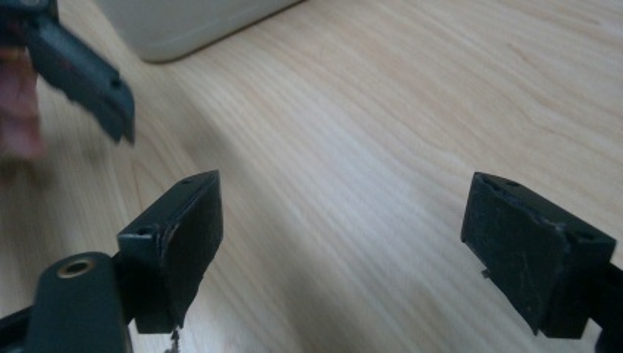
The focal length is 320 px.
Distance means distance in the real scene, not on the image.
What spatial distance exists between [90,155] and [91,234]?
5.2 centimetres

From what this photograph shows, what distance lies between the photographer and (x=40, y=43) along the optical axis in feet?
0.323

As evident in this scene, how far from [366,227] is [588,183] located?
0.103 metres

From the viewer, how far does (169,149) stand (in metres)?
0.175

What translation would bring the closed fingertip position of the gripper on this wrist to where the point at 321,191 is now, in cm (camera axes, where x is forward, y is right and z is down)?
(4.0, -0.4, -0.1)

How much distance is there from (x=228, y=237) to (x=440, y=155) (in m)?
0.109

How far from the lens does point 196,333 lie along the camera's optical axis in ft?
0.402

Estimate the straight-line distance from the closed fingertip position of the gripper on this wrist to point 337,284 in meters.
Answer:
0.038

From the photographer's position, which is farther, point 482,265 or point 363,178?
point 363,178

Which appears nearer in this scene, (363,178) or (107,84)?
(107,84)

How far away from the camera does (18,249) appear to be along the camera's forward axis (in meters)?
0.149

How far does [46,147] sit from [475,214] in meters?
0.222

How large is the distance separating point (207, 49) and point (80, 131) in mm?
97

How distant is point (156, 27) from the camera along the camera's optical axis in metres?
0.197

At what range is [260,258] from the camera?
13.7cm

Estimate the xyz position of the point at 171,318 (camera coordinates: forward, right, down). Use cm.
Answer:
(6.5, -2.8, 2.9)

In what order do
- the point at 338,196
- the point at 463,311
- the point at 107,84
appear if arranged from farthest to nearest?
1. the point at 338,196
2. the point at 463,311
3. the point at 107,84

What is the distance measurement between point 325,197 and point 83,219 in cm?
11.9

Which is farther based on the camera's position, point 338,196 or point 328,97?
point 328,97

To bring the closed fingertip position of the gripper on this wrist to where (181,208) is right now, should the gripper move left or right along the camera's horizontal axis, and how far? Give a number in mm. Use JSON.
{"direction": "left", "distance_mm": 38}

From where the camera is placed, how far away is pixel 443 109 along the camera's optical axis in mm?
175

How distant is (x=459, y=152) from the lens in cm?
15.8

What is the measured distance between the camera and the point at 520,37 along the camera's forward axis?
0.203 meters

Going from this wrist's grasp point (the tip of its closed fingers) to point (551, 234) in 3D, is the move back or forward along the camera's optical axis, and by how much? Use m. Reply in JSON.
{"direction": "back", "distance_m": 0.049}

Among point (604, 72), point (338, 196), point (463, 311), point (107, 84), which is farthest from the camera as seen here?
point (604, 72)

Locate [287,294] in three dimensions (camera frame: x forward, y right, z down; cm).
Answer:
(12.8, -0.9, 4.7)

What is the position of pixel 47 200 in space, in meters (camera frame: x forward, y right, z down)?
(0.163, -0.135, 0.012)
